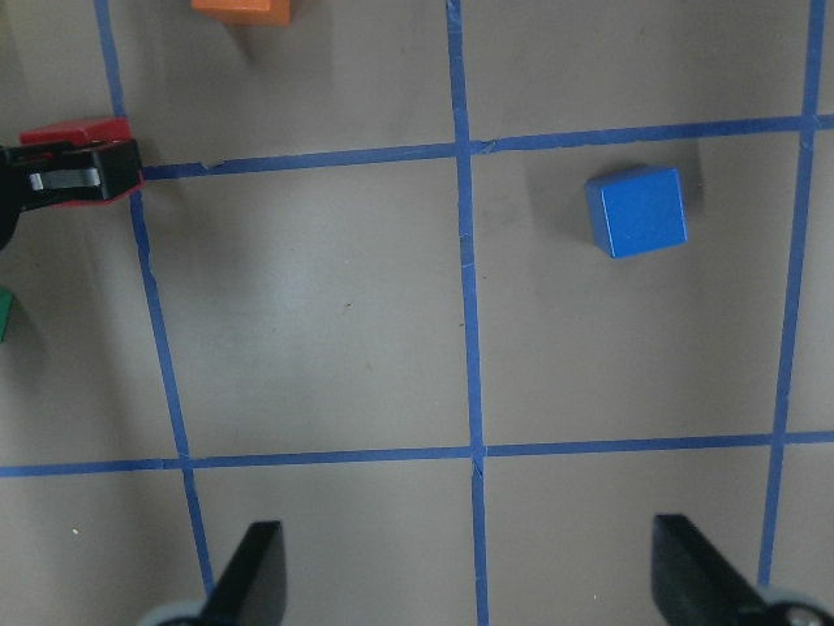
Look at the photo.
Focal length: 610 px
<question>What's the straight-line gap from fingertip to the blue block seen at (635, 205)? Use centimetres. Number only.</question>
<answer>28.8</answer>
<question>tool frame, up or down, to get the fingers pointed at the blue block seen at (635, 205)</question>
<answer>up</answer>
